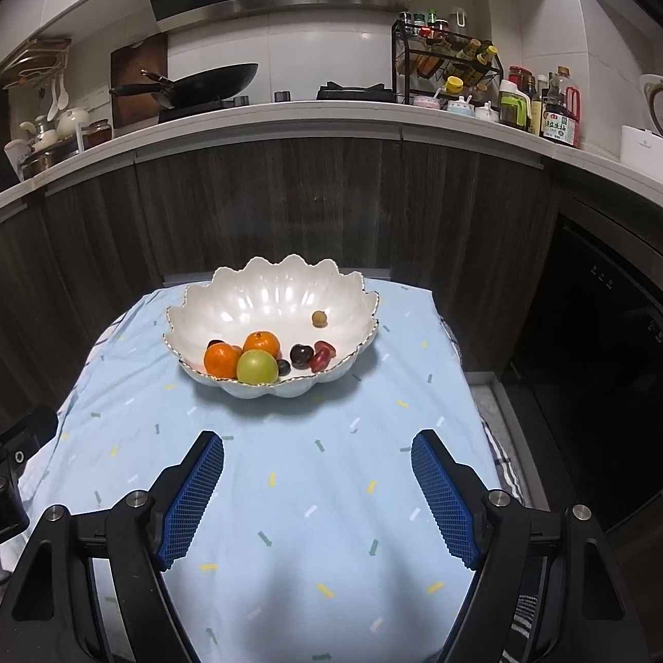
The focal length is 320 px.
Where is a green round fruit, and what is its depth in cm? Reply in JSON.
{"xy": [256, 366], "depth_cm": 34.5}
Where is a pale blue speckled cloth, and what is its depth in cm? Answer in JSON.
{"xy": [319, 551], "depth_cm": 23.0}
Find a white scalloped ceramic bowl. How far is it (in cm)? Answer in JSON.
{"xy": [276, 299], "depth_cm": 50.5}
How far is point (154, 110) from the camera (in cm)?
83.0
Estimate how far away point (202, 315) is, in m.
0.450
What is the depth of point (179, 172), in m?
0.570
